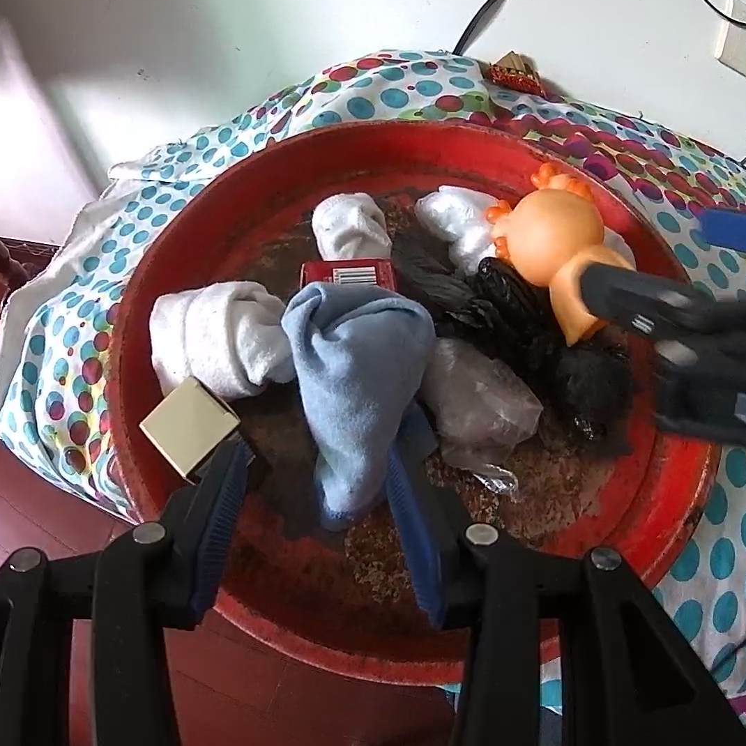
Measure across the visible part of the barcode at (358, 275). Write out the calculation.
Physical span ≈ 2.0 cm
Endpoints: (332, 275), (376, 275)
Apparent span = 376 − 332 = 44 px
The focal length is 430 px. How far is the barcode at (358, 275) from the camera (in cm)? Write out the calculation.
Depth = focal length × physical span ÷ apparent span = 430 × 2.0 ÷ 44 = 19.5 cm
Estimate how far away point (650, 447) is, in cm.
16.9
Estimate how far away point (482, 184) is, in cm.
28.0
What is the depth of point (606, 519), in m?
0.156
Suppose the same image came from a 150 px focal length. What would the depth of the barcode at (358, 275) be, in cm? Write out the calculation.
Depth = focal length × physical span ÷ apparent span = 150 × 2.0 ÷ 44 = 6.8 cm
